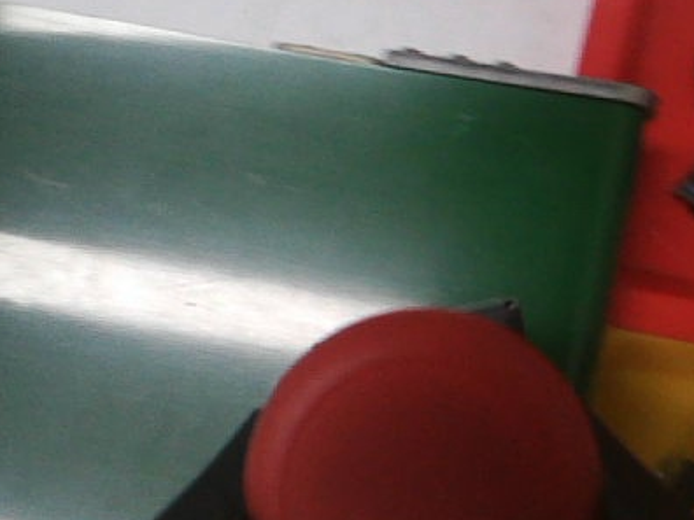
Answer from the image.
Answer this for the image: the surface at x=88, y=195 closer to the camera than the surface at x=503, y=443?
no
please estimate depth for the surface at x=200, y=51
I need it in metres. Leave out the unit.
0.253
Estimate the camera's range to the surface at x=262, y=165. I need it in metres. Leave out the unit.
0.247
Along the viewing direction, how far away is the surface at x=221, y=517 in metres? Leave out the unit.
0.086
Estimate how far from the lens the surface at x=272, y=377 is. I need it in metres. Leave out the unit.
0.240
For this image, determine the depth of the surface at x=205, y=407. I need it in metres. Leave out the unit.
0.241
